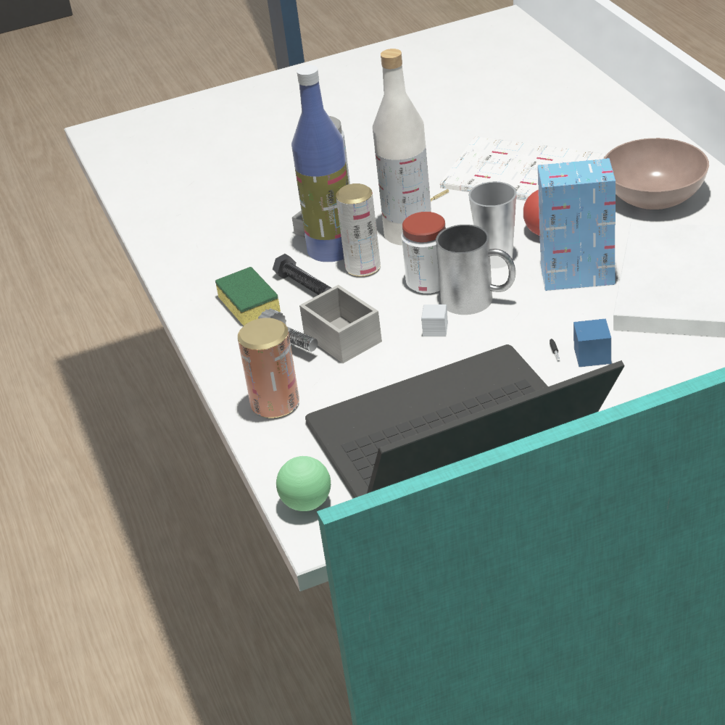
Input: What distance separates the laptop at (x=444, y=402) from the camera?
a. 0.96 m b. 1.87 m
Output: b.
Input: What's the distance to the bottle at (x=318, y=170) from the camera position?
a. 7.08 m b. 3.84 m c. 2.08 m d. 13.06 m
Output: c.
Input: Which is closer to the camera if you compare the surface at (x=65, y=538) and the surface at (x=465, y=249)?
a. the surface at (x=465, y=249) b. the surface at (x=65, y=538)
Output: a.
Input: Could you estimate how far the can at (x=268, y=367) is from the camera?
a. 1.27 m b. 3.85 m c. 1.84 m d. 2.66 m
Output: c.
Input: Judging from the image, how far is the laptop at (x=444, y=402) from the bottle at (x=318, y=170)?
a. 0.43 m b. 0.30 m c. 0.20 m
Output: a.
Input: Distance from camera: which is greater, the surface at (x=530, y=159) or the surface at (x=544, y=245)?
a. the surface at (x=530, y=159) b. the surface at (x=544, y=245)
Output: a.
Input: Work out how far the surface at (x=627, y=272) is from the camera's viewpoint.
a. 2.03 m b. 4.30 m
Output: a.
